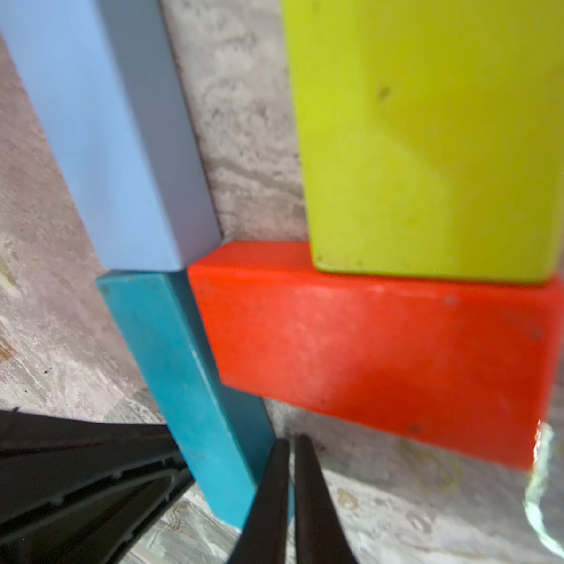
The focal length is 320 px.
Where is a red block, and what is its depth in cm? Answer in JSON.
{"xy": [427, 361], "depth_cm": 4.7}
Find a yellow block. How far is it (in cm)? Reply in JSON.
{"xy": [440, 90], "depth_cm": 3.3}
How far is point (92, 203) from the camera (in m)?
0.07
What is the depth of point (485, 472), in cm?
6.9
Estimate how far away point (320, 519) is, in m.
0.07
